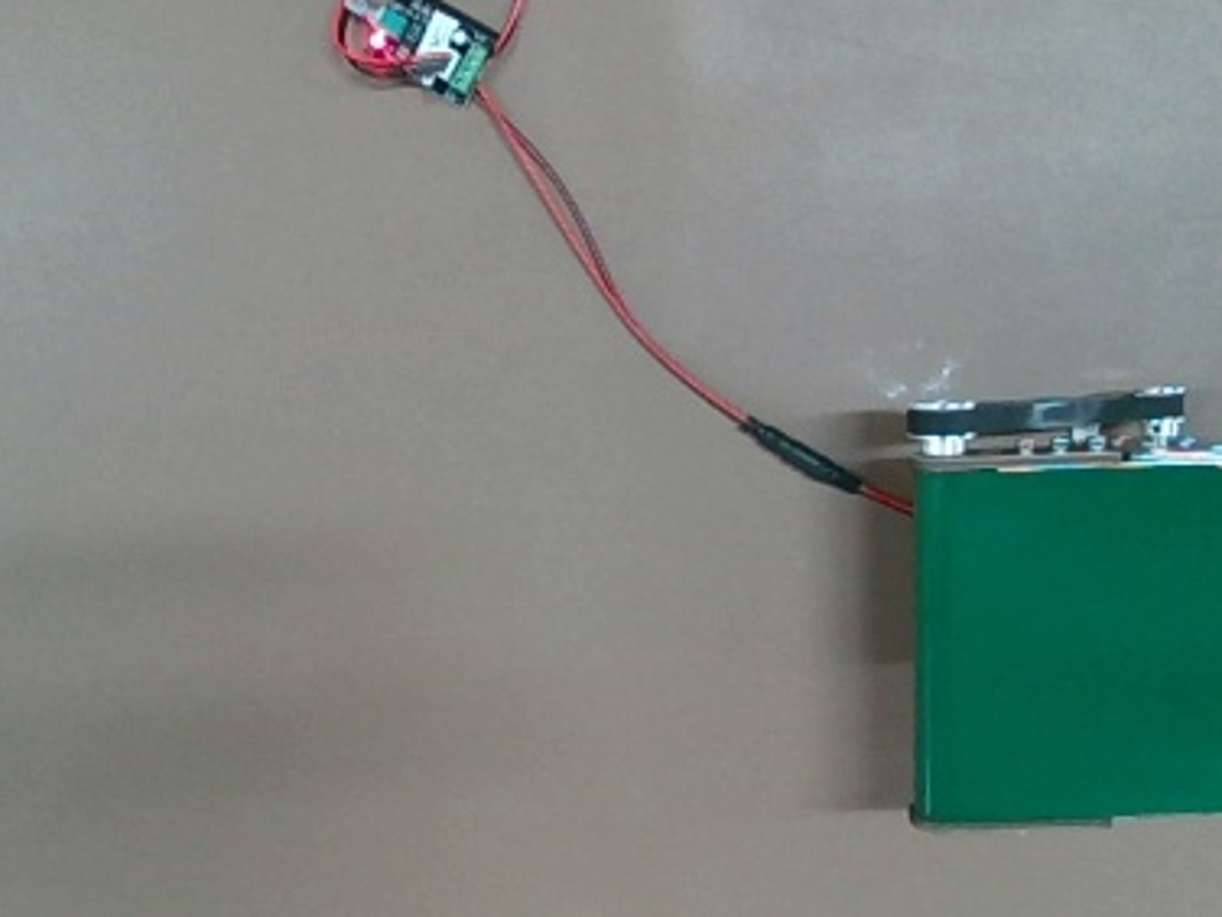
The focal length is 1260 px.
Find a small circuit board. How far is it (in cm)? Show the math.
Location: (440, 43)
Endpoints: (378, 13), (480, 70)
Span in pixels = √((480 − 378)² + (70 − 13)²) = 117 px
True span ≈ 5.0 cm
Distance = focal length × true span ÷ span in pixels = 1260 × 5.0 ÷ 117 = 53.8 cm
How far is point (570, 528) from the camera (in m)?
0.583
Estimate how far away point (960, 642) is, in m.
0.516
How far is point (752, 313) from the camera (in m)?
0.566
